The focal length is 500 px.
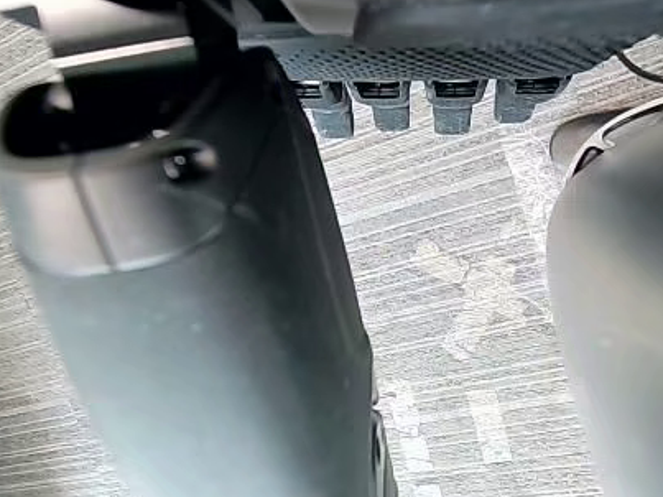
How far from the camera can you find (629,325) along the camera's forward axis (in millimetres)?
172

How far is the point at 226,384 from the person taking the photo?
65 mm

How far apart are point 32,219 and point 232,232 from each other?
1.9cm

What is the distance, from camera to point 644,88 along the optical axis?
0.508 metres

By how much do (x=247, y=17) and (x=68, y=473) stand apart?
1166 millimetres

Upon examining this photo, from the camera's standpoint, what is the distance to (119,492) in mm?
994

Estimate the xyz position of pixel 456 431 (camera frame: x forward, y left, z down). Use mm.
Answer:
(703, -179, 262)

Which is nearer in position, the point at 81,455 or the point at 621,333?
the point at 621,333

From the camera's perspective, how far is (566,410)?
2.068ft

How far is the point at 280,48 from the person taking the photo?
0.256 ft

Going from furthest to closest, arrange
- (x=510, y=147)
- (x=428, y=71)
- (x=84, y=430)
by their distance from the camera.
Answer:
1. (x=84, y=430)
2. (x=510, y=147)
3. (x=428, y=71)

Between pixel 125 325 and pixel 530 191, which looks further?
pixel 530 191

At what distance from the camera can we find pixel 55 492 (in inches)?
42.11

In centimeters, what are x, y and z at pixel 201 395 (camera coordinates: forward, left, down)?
(6.5, 1.5, 1.8)

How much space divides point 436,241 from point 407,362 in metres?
0.186

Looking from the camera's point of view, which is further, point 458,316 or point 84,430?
point 84,430

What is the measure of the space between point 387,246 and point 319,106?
0.561 meters

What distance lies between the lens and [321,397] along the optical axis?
7.3 cm

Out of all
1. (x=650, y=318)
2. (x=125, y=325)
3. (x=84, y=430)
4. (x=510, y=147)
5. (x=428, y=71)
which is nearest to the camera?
(x=125, y=325)

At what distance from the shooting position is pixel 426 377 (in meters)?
0.701

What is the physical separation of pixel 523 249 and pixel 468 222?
0.258ft

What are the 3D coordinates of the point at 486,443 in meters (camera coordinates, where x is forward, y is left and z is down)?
(0.689, -0.218, 0.275)

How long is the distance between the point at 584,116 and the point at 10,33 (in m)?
0.848
